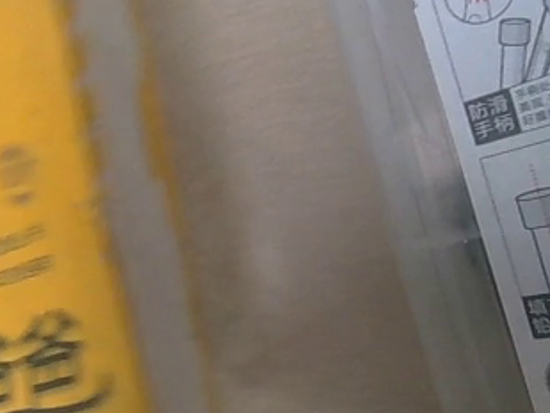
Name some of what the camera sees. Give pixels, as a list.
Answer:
- clear packet [547, 152]

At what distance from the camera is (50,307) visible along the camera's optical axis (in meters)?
0.108

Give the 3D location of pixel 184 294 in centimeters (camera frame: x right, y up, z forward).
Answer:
(-1.5, -1.5, 11.7)

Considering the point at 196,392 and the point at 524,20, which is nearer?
the point at 524,20

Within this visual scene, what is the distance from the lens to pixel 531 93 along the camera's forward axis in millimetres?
84

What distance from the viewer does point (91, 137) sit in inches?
3.96

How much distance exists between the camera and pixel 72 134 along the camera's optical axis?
0.330ft

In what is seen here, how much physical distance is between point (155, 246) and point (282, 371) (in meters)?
0.029

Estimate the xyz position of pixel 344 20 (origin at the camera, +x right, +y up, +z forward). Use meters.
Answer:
(0.010, 0.027, 0.103)

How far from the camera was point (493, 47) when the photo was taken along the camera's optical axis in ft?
0.279

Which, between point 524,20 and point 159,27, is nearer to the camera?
point 524,20

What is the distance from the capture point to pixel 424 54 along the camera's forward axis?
0.325ft

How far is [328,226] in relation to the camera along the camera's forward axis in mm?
107

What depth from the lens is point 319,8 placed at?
0.343ft

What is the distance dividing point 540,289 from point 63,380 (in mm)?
71

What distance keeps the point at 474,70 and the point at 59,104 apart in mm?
57
